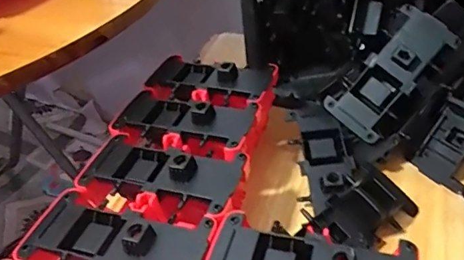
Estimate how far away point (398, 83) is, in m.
0.501
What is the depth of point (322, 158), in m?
0.489
